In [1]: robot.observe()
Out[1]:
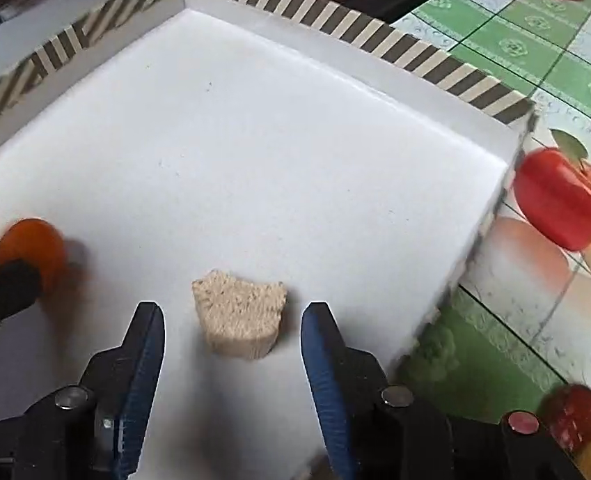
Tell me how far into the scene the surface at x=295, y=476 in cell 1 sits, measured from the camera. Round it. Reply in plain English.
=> Close to 12 cm.
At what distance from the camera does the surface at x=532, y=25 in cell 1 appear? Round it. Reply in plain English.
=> 25 cm or so.
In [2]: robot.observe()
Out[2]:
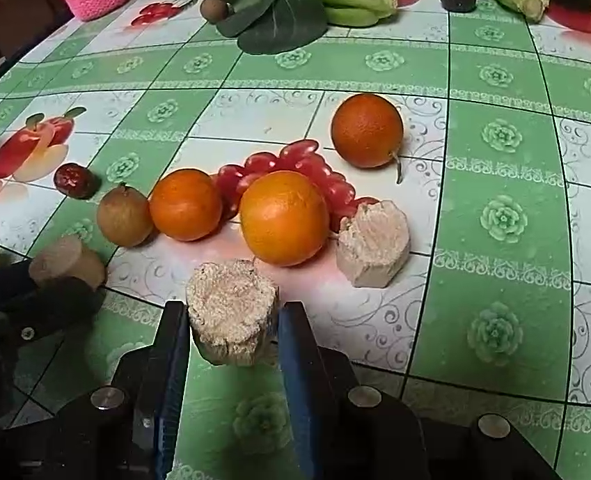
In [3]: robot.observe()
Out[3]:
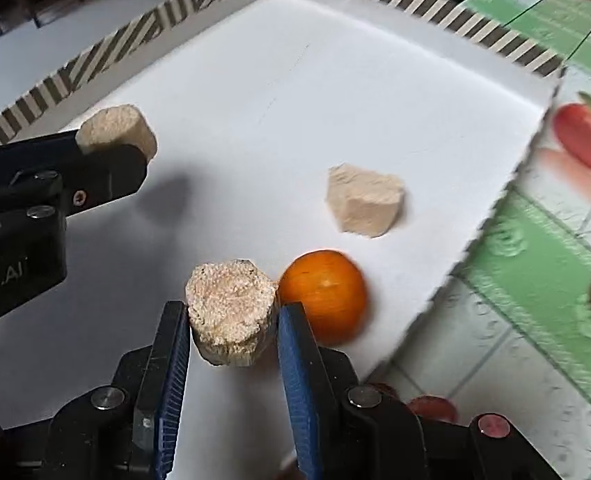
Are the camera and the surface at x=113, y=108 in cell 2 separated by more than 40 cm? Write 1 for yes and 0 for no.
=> 0
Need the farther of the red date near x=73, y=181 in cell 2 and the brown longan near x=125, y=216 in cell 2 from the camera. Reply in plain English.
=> I think the red date.
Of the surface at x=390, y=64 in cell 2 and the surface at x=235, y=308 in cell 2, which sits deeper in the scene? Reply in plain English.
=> The surface at x=390, y=64 in cell 2 lies farther out.
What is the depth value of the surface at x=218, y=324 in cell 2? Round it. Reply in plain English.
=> Roughly 12 cm.
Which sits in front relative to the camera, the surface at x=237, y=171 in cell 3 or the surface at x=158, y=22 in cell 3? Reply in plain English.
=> The surface at x=237, y=171 in cell 3 is nearer.
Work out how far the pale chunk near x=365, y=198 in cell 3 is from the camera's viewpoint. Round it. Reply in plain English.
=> Somewhere near 17 cm.
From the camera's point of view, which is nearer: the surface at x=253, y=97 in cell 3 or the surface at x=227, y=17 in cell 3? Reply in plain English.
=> I'd say the surface at x=253, y=97 in cell 3.
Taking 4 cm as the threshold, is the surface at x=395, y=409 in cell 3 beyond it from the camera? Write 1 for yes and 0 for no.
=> 1
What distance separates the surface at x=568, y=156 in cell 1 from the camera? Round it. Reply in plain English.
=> Estimated at 19 cm.
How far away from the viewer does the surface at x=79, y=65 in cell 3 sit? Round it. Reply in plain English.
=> Maybe 21 cm.
